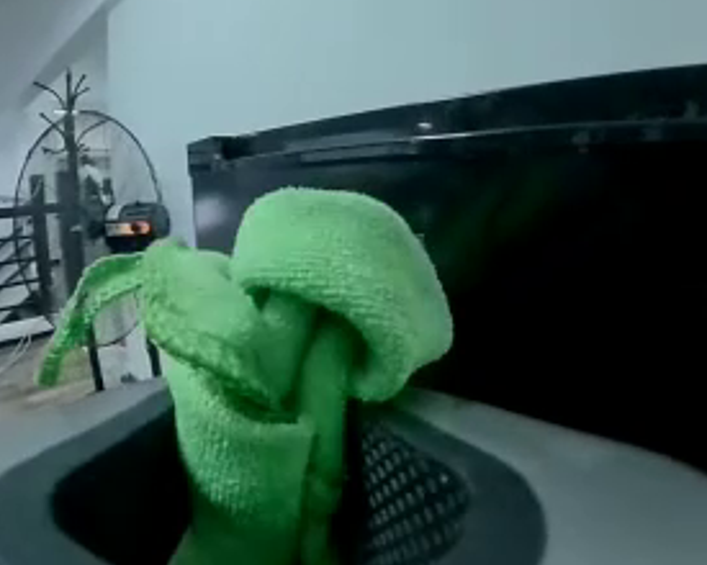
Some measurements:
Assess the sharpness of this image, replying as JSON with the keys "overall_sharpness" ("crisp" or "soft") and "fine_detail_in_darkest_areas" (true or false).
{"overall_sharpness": "soft", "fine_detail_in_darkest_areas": false}
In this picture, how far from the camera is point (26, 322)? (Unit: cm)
About 241.0 cm from the camera.
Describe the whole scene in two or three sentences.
A bunched and folded green cloth stands upright in a dark container with a mesh-like side, filling the middle of the view. Behind it is a glossy black panel against a pale wall. In the left background are a coat stand, a large round fan-like object and some dark railings.
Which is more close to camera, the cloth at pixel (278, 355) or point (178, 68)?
That would be the cloth at pixel (278, 355).
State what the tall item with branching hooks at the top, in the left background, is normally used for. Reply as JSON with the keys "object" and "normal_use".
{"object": "coat stand", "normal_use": "hanging coats, hats and bags"}
